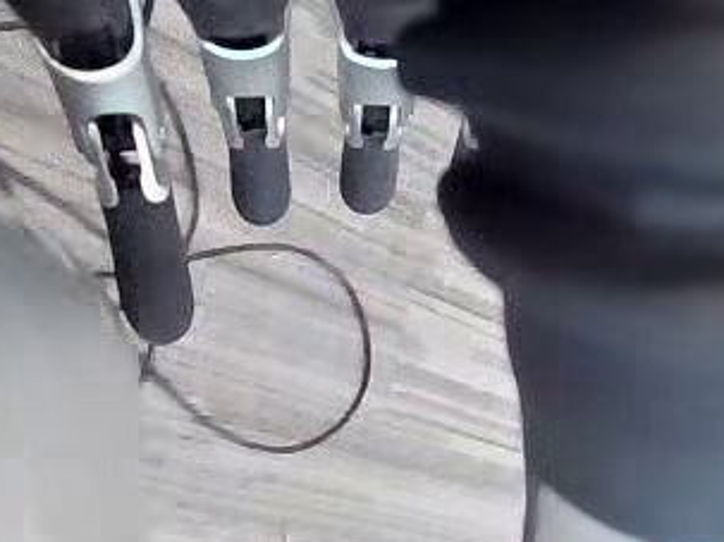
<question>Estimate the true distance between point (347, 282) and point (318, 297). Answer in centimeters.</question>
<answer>3.5 cm</answer>
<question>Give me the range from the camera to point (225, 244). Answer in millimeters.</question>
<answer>698 mm</answer>
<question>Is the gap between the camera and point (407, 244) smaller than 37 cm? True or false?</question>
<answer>false</answer>
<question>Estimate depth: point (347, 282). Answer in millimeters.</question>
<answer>752 mm</answer>
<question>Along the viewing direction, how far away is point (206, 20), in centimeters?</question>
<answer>14.6 cm</answer>
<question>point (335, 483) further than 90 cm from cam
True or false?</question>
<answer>false</answer>
